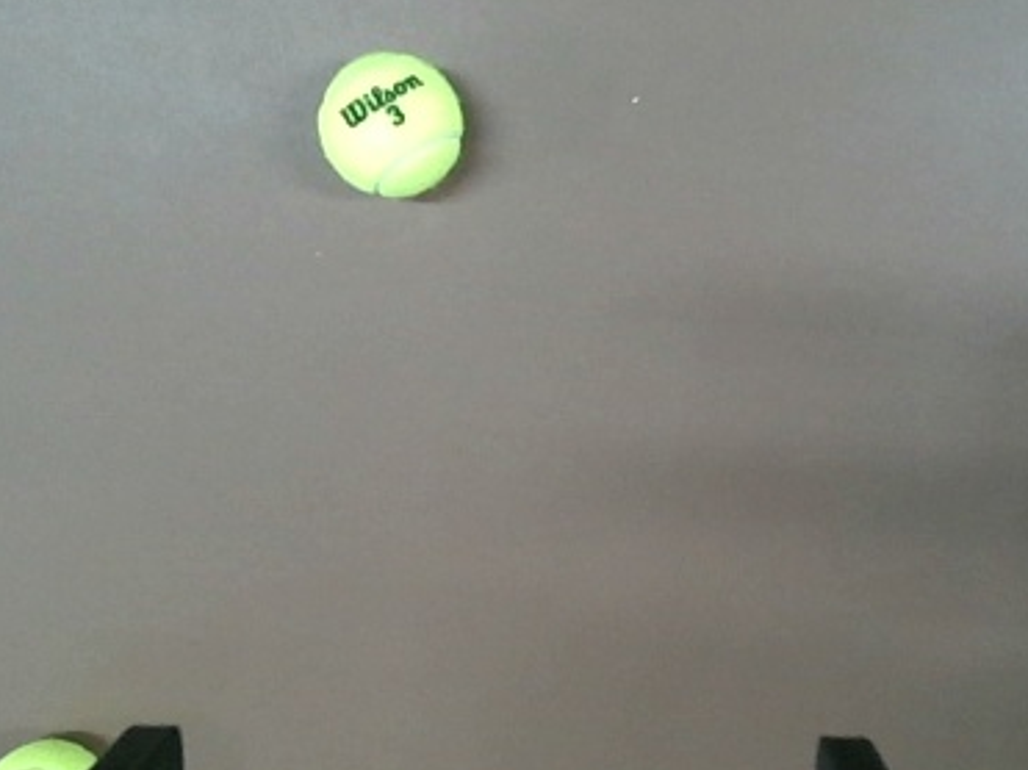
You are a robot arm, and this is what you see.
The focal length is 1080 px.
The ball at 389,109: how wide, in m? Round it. Around 0.07 m
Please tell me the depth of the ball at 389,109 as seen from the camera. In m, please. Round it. Around 0.49 m
